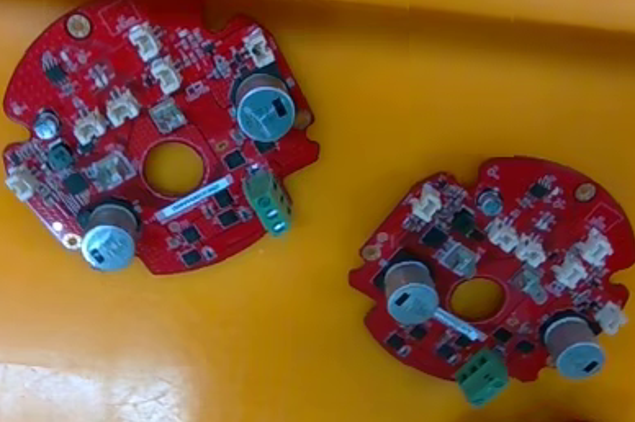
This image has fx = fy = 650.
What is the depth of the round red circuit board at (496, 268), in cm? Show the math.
Physical span ≈ 8.4 cm
Edges: (361, 265), (616, 271)
Span in the image = √((616 - 361)² + (271 - 265)²) = 255 px
Depth = focal length · physical span / span in the image = 650 · 8.4 / 255 = 21.4 cm
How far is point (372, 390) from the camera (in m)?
0.247
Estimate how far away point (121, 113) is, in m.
0.186
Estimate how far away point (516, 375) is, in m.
0.238
